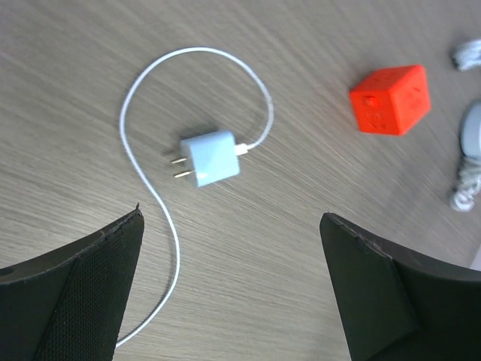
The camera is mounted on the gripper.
**Looking at this photo, which side of the orange cube socket holds the plug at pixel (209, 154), left or right?**
left

**During a right-to-left gripper sweep in the camera's view, is the orange cube socket reached after or before the gripper's present spot?**
before

